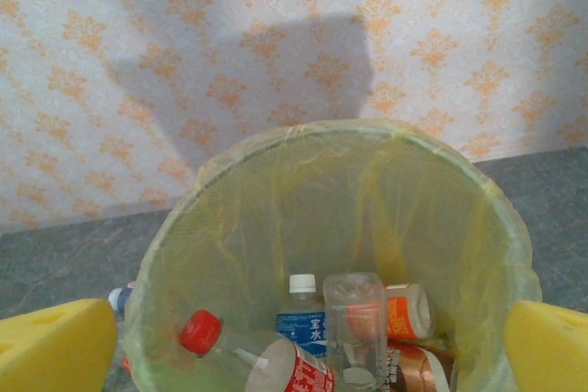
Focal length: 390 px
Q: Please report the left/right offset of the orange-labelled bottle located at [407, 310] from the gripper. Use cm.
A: right by 10.3 cm
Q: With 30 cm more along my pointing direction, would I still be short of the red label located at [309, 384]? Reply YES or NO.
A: NO
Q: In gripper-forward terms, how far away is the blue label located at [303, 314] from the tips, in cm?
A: ~24.6 cm
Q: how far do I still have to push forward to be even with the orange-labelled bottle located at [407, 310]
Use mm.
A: ~237 mm
